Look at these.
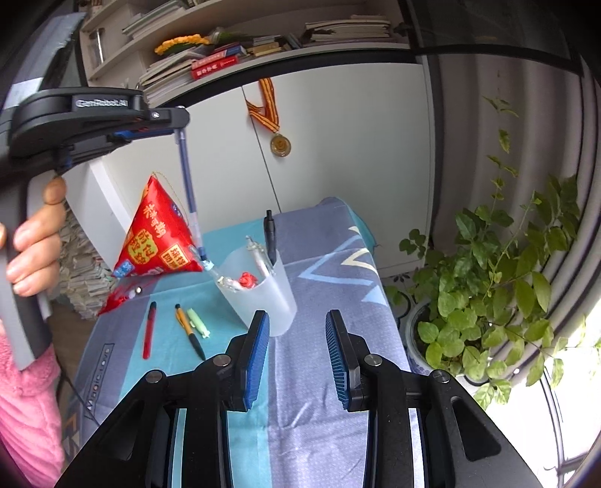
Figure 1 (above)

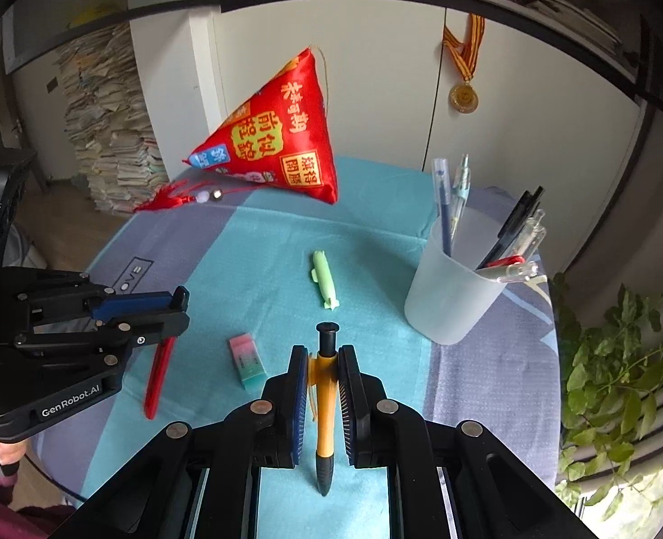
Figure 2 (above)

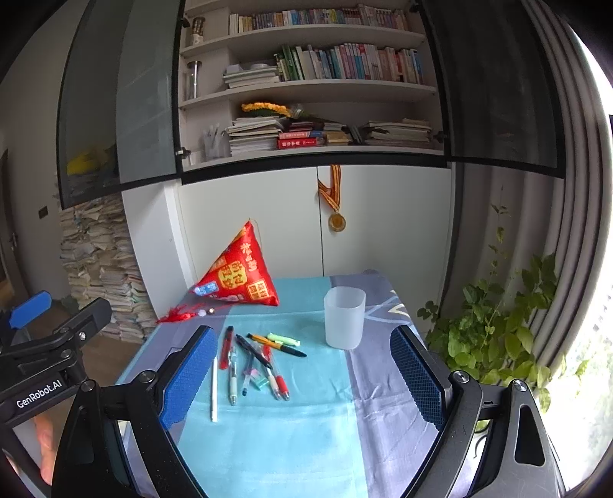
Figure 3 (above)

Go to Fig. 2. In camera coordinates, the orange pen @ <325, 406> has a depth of 11.8cm.
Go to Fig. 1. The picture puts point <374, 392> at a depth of 6.2cm.
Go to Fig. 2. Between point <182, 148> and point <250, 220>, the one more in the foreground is point <250, 220>.
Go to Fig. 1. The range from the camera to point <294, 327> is 28.0cm.
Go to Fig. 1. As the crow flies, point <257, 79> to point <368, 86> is 29.6cm.
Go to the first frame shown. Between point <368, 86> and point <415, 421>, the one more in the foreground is point <415, 421>.
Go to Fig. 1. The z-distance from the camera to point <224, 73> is 44.6cm.
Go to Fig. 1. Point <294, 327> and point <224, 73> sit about 62.5cm from each other.
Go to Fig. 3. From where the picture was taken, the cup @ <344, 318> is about 37.1cm away.
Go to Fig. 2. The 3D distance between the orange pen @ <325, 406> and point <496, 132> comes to 62.3cm.
